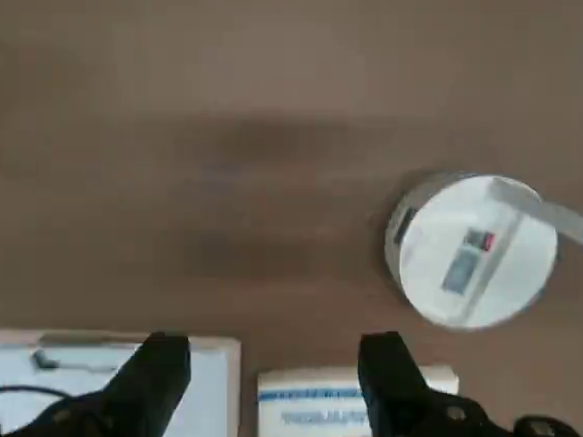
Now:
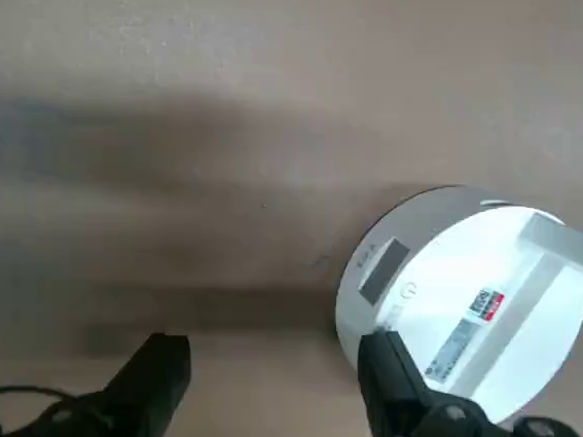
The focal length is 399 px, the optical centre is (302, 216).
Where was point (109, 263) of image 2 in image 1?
[254, 237]
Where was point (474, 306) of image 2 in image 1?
[471, 242]
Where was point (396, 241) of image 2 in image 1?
[411, 206]
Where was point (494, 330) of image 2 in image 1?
[492, 257]
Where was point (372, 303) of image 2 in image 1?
[397, 246]
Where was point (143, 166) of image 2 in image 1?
[264, 183]
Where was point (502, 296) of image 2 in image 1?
[493, 234]
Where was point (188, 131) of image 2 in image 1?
[284, 162]
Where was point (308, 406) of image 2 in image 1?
[379, 318]
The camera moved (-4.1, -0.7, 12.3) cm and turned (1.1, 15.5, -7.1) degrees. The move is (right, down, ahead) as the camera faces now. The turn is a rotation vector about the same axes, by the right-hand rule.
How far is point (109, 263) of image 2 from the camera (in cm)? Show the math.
In image 1: (254, 237)
Lens distortion: small
Corrected for the turn = (254, 237) rotated by (-1.1, -15.5, 7.1) degrees = (135, 233)
Disparity in y = 233 - 263 = -30 px
Pixels from centre = 233 - 216 = 17 px
Depth = (focal length × move down - pixels from centre × move ahead) / disparity = (399 × (-0.7) - 17 × 12.3) / (-30) = (-279.3 - 209.1) / (-30) = -488.4 / (-30) = 16.3 cm
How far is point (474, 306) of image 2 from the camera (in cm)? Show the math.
In image 1: (471, 242)
Lens distortion: small
Corrected for the turn = (471, 242) rotated by (-1.1, -15.5, 7.1) degrees = (350, 261)
Disparity in x = 350 - 474 = -124 px
Pixels from centre = 350 - 302 = 48 px
Depth = (focal length × move right - pixels from centre × move ahead) / disparity = (399 × (-4.1) - 48 × 12.3) / (-124) = (-1635.9 - 590.4) / (-124) = -2226.3 / (-124) = 18.0 cm
